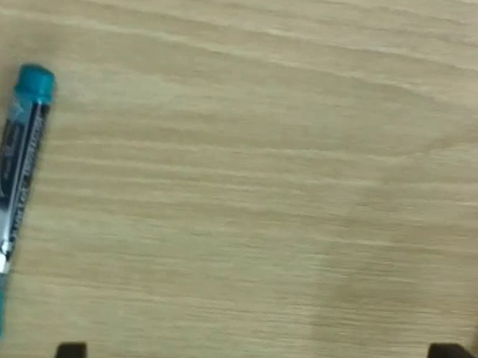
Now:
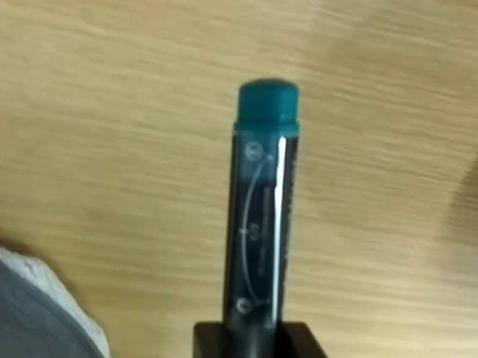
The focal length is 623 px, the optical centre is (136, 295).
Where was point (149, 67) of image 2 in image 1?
[198, 319]
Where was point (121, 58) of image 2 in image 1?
[176, 315]
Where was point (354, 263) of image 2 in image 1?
out of view
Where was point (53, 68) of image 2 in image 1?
[126, 327]
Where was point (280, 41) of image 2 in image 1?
[293, 291]
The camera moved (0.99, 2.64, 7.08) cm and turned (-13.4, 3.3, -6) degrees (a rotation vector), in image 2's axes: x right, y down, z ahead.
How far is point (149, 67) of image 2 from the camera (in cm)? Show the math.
Same point in image 1: (198, 319)
Lens distortion: small
With the camera's turn undone = (198, 319) rotated by (13.4, -3.3, 6) degrees = (167, 177)
Parallax in y = 177 - 67 = 110 px
Pixels from centre = 177 - 295 = -118 px
Depth = (focal length * move down - pixels from centre * move ahead) / parallax = (623 * 2.64 - (-118) * 7.08) / 110 = (1644.72 - (-835.44)) / 110 = 2480.16 / 110 = 22.5 cm
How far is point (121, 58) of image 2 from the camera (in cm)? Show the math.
Same point in image 1: (176, 315)
Lens distortion: small
With the camera's turn undone = (176, 315) rotated by (13.4, -3.3, 6) degrees = (146, 170)
Parallax in y = 170 - 58 = 112 px
Pixels from centre = 170 - 295 = -125 px
Depth = (focal length * move down - pixels from centre * move ahead) / parallax = (623 * 2.64 - (-125) * 7.08) / 112 = (1644.72 - (-885)) / 112 = 2529.72 / 112 = 22.6 cm
